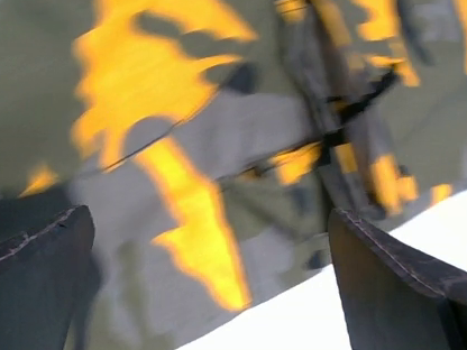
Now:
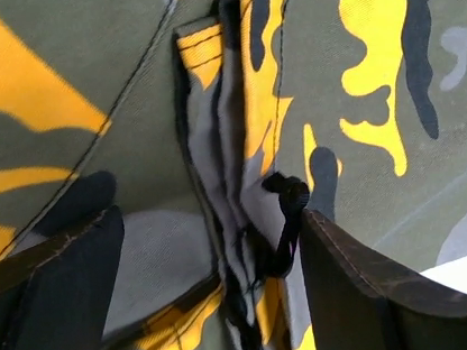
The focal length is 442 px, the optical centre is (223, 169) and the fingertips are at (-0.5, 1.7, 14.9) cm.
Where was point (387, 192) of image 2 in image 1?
[408, 95]
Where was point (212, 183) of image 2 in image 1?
[302, 78]
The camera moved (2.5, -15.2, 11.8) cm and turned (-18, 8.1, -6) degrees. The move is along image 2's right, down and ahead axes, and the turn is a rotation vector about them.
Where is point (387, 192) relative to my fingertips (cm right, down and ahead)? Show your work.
Same point in image 1: (408, 95)
Lens distortion: small
Without the rotation = (408, 95) rotated by (18, -8.1, 6) degrees = (367, -34)
Parallax in y = -34 − 192 = -226 px
Pixels from centre = -34 − 169 = -203 px
Depth = (focal length × move down − pixels from centre × move ahead) / parallax = (442 × (-15.2) − (-203) × 11.8) / (-226) = (-6718.4 − (-2395.4)) / (-226) = -4323 / (-226) = 19.1 cm
Right of the camera = (x − centre x) × depth / focal length = (387 − 223) × 19.1 / 442 = 7.1 cm
Down from the camera = (y − centre y) × depth / focal length = (192 − 169) × 19.1 / 442 = 1.0 cm
From the fingertips = (right, down, depth) − fingertips = (7.1, 1.0, 19.1) − (-0.5, 1.7, 14.9) = (7.6, -0.7, 4.2) cm
Would the fingertips close on that exact spot? no
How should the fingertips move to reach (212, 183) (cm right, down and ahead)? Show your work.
Same point in image 1: (302, 78)
Lens distortion: small
Without the rotation = (302, 78) rotated by (18, -8.1, 6) degrees = (262, -72)
Parallax in y = -72 − 183 = -255 px
Pixels from centre = -72 − 169 = -241 px
Depth = (focal length × move down − pixels from centre × move ahead) / parallax = (442 × (-15.2) − (-241) × 11.8) / (-255) = (-6718.4 − (-2843.8)) / (-255) = -3874.6 / (-255) = 15.2 cm
Right of the camera = (x − centre x) × depth / focal length = (212 − 223) × 15.2 / 442 = -0.4 cm
Down from the camera = (y − centre y) × depth / focal length = (183 − 169) × 15.2 / 442 = 0.5 cm
From the fingertips = (right, down, depth) − fingertips = (-0.4, 0.5, 15.2) − (-0.5, 1.7, 14.9) = (0.1, -1.2, 0.3) cm
Would the fingertips close on that exact spot? maybe
